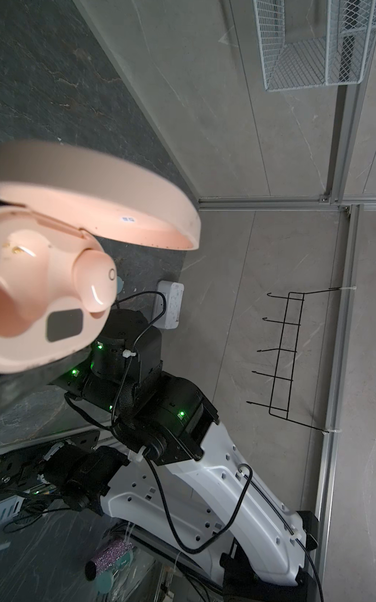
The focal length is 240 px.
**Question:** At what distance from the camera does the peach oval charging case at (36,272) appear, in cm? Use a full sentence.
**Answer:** The photo places the peach oval charging case at (36,272) at a depth of 6.9 cm.

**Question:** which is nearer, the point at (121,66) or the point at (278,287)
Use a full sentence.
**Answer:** Between the point at (121,66) and the point at (278,287), the one more in the foreground is the point at (121,66).

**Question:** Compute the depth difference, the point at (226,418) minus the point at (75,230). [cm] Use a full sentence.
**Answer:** The front-to-back separation from the point at (75,230) back to the point at (226,418) is 63.1 cm.

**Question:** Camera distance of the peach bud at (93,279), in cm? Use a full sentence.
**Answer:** The distance from the camera to the peach bud at (93,279) is 8.1 cm.

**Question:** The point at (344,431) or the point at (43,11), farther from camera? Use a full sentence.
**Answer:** Between the point at (344,431) and the point at (43,11), the more distant from the lens is the point at (344,431).

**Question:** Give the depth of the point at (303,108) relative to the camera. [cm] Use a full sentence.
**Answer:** The distance from the camera to the point at (303,108) is 49.0 cm.

